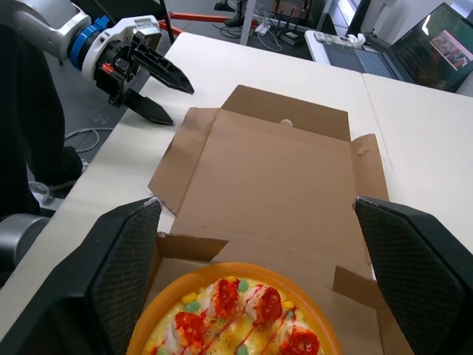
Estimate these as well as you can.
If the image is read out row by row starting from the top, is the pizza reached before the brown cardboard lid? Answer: No
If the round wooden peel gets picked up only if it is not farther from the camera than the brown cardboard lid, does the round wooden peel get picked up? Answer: Yes
